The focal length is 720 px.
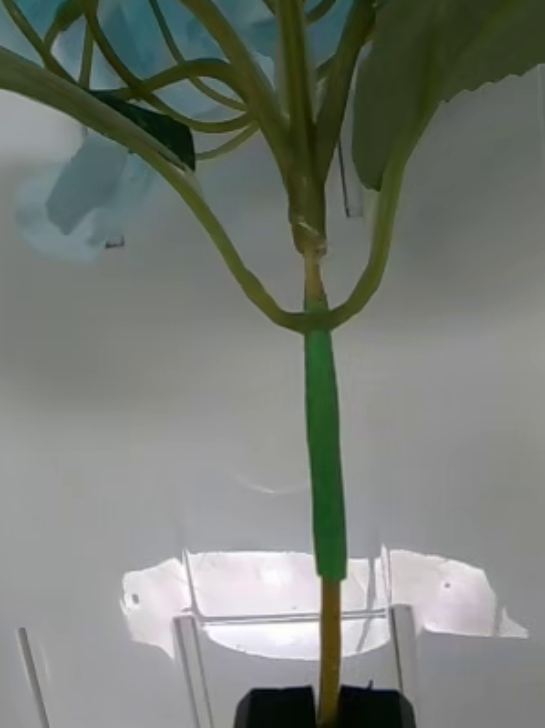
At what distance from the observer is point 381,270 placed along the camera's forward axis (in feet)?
0.55

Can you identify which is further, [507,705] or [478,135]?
[507,705]

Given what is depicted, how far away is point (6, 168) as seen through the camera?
0.18m

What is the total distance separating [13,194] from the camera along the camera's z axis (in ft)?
0.60

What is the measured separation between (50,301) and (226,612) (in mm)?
97

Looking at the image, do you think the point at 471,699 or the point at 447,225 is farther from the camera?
the point at 471,699

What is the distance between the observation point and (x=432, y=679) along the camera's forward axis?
194 millimetres

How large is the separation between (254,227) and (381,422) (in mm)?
58

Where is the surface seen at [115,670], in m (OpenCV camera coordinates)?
(-0.045, 0.089, 0.212)

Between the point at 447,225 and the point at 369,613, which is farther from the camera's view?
the point at 369,613

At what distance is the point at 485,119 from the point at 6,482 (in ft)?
0.51

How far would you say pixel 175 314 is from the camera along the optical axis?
7.22 inches

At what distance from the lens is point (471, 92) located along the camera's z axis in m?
0.16

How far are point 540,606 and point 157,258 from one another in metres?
0.13

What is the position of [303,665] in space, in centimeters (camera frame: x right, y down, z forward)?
(0.9, 8.4, 20.1)

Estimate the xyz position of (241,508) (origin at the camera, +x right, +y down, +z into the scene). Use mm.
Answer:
(-8, 38, 193)

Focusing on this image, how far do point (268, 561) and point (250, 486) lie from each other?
22 mm

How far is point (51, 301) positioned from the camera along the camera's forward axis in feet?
0.62

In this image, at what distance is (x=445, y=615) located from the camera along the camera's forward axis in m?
0.19

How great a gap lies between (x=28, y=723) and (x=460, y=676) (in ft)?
0.43

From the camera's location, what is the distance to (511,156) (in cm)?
16.0
